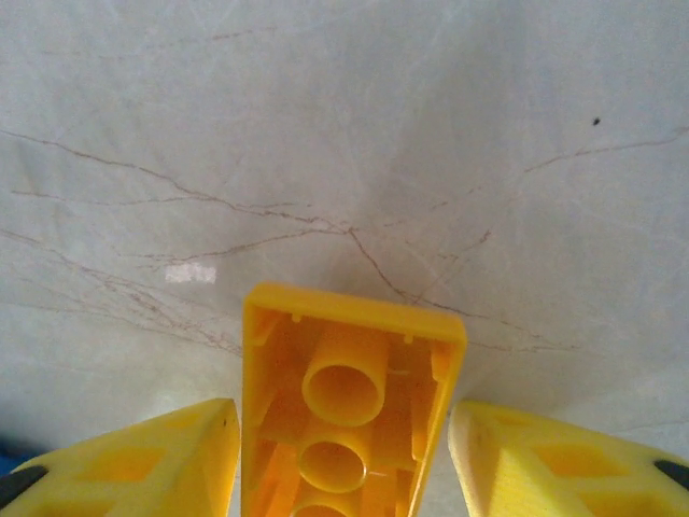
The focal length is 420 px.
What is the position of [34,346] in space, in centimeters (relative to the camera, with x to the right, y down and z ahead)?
(-7.5, 2.1, 10.3)

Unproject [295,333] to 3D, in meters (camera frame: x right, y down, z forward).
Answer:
(-0.009, 0.014, 0.083)

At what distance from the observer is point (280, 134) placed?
72mm

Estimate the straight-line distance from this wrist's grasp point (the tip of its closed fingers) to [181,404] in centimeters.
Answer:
4.1

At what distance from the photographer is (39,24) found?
7.2 centimetres

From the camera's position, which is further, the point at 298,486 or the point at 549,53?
the point at 298,486

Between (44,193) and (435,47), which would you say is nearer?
(435,47)

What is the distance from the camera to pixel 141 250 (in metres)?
0.086

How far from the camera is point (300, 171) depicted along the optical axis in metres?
0.074

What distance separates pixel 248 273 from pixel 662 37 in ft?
0.249

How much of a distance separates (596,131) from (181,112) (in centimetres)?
6.8

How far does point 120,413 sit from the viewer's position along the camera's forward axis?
0.352 ft

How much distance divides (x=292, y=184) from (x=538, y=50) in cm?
4.4

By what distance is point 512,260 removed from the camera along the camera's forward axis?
0.244 ft

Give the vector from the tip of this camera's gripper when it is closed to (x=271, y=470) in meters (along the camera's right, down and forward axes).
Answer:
(-0.016, 0.012, 0.000)

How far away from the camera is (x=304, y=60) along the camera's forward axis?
0.067 meters

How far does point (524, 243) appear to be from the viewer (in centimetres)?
7.3

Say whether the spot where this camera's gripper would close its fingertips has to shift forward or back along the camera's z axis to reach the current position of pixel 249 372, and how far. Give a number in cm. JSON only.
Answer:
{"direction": "back", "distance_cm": 1.9}

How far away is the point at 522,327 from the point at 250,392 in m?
0.052

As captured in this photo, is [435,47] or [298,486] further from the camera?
[298,486]

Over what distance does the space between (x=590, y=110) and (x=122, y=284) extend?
9.3 cm

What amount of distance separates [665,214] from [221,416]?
85 mm

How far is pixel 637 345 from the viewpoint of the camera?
7.7cm

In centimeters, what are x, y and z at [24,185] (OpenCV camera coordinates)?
(-6.4, -1.5, 8.5)

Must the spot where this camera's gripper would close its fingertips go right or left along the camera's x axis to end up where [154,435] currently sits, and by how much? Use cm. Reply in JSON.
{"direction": "left", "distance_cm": 3.4}
